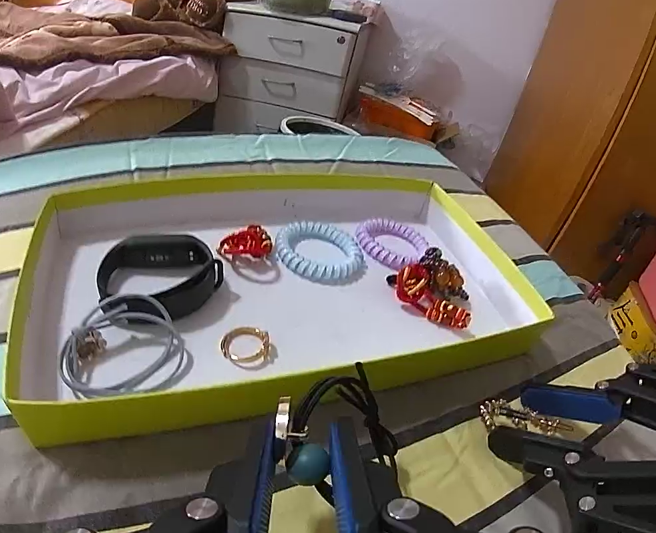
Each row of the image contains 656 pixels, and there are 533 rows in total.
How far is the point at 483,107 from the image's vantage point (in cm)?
147.8

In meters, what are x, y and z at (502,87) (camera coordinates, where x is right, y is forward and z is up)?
(0.685, 1.414, 0.727)

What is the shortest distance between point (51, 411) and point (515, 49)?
1.71m

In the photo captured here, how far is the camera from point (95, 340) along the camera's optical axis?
0.545 ft

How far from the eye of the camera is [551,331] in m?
0.26

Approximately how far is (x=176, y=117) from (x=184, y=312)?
1035 mm

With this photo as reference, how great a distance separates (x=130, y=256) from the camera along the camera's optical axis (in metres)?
0.21

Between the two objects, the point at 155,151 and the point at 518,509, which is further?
the point at 155,151

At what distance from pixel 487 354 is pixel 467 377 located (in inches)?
0.67

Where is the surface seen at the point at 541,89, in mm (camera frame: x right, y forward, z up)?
(724, 1174, 624)

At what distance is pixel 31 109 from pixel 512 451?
0.88 meters

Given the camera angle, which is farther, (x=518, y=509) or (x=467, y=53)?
(x=467, y=53)

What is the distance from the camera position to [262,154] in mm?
358

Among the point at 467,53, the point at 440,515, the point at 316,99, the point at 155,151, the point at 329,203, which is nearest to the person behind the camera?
the point at 440,515

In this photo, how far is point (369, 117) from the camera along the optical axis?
4.508 ft

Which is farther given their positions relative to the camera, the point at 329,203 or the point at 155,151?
the point at 155,151

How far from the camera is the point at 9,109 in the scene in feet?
1.78

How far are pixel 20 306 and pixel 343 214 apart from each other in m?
0.22

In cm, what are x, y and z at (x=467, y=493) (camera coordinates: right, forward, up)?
(6.6, 15.9, -10.1)

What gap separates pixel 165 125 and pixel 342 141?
31.62 inches

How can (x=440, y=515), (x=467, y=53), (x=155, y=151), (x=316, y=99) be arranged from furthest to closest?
(x=467, y=53), (x=316, y=99), (x=155, y=151), (x=440, y=515)

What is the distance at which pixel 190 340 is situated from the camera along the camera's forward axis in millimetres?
187

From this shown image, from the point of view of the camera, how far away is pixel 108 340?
174 millimetres
